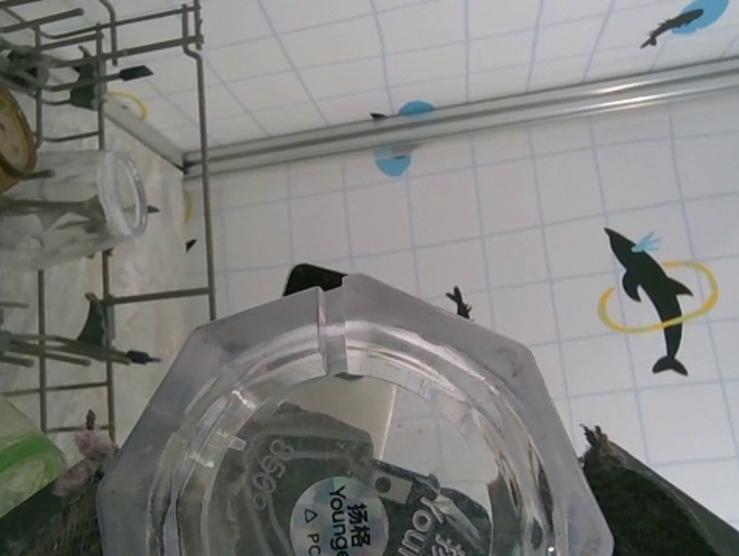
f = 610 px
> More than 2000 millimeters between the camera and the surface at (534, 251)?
No.
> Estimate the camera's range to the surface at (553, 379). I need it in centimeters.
Approx. 74.0 centimeters.
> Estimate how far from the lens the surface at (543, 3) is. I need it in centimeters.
Approx. 58.5 centimeters.
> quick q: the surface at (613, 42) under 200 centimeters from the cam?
Yes.
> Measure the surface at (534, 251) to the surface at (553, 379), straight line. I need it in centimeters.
Approx. 15.6 centimeters.
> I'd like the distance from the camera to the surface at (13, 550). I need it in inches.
Approx. 2.5 inches.
